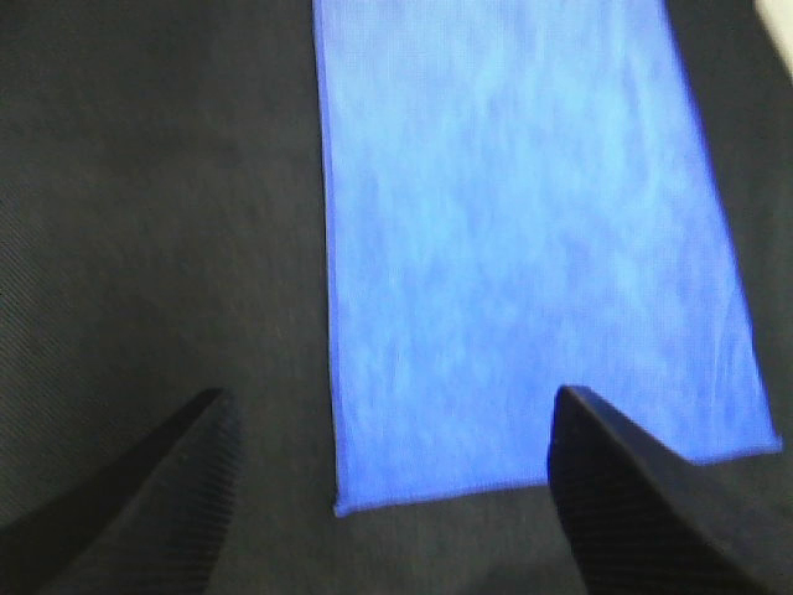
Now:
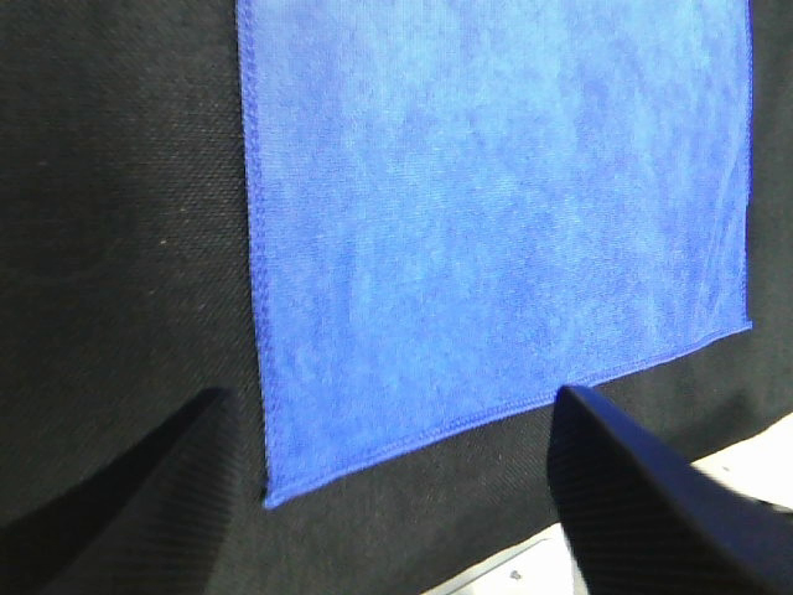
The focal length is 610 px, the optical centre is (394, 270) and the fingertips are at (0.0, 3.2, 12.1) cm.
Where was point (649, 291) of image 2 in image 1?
[657, 400]
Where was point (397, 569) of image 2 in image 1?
[439, 593]
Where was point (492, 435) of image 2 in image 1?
[516, 499]
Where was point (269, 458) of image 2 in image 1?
[338, 476]
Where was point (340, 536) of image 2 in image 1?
[391, 552]
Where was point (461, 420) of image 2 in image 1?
[487, 480]
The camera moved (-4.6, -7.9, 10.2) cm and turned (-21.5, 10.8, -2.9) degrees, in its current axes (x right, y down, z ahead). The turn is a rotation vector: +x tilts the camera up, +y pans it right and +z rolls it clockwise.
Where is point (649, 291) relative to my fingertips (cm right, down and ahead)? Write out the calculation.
Match in image 1: (657, 400)
Lens distortion: small
Corrected for the turn = (657, 400) rotated by (21.5, -10.8, 2.9) degrees = (526, 176)
Disparity in x = 526 - 649 = -123 px
Pixels from centre = 526 - 394 = 132 px
Depth = (focal length * move right - pixels from centre * move ahead) / disparity = (610 * (-4.6) - 132 * 10.2) / (-123) = (-2806 - 1346.4) / (-123) = -4152.4 / (-123) = 33.8 cm
Right of the camera = (x - centre x) * depth / focal length = (649 - 394) * 33.8 / 610 = 14.1 cm
Down from the camera = (y - centre y) * depth / focal length = (291 - 270) * 33.8 / 610 = 1.2 cm
Offset = (right, down, depth) - fingertips = (14.1, 1.2, 33.8) - (0.0, 3.2, 12.1) = (14.1, -2.0, 21.7) cm
Would closing now pinch that exact spot? no
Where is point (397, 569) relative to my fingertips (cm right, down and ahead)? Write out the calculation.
Match in image 1: (439, 593)
Lens distortion: small
Corrected for the turn = (439, 593) rotated by (21.5, -10.8, 2.9) degrees = (315, 338)
Disparity in y = 338 - 569 = -231 px
Pixels from centre = 338 - 270 = 68 px
Depth = (focal length * move down - pixels from centre * move ahead) / disparity = (610 * (-7.9) - 68 * 10.2) / (-231) = (-4819 - 693.6) / (-231) = -5512.6 / (-231) = 23.9 cm
Right of the camera = (x - centre x) * depth / focal length = (397 - 394) * 23.9 / 610 = 0.1 cm
Down from the camera = (y - centre y) * depth / focal length = (569 - 270) * 23.9 / 610 = 11.7 cm
Offset = (right, down, depth) - fingertips = (0.1, 11.7, 23.9) - (0.0, 3.2, 12.1) = (0.1, 8.5, 11.8) cm
Would closing now pinch that exact spot? no
